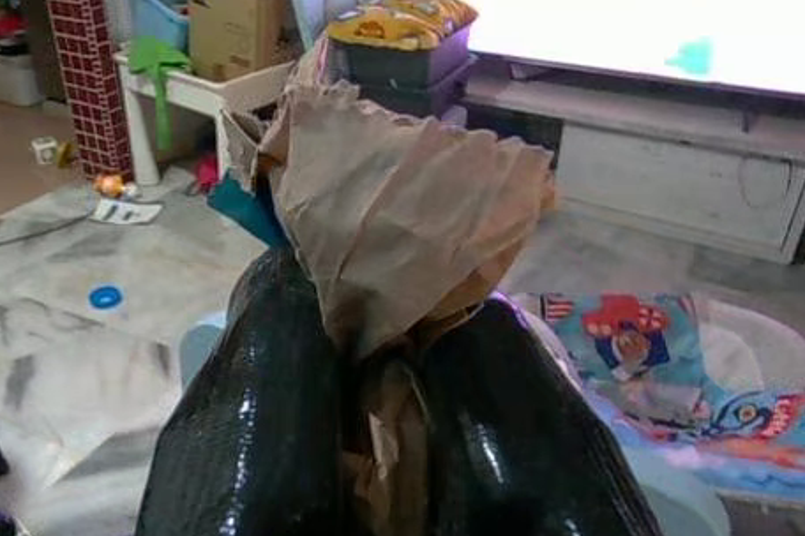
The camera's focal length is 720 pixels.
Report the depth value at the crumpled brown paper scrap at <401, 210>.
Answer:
Depth: 6.8 cm.
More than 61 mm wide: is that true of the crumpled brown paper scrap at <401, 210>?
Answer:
no
